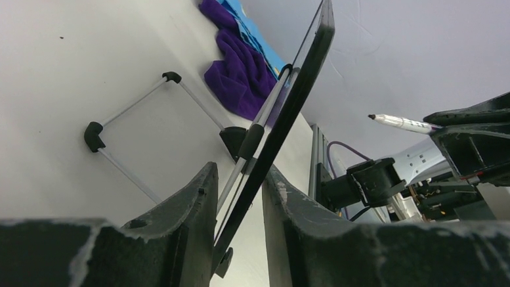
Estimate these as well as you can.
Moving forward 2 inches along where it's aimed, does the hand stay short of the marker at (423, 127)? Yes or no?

yes

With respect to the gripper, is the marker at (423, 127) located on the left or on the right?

right

